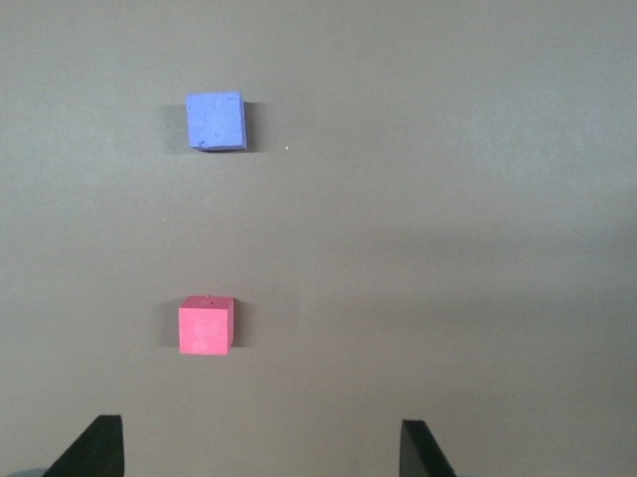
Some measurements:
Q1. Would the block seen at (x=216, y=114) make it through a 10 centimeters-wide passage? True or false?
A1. True

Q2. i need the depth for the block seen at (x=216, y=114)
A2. 53.0 centimeters

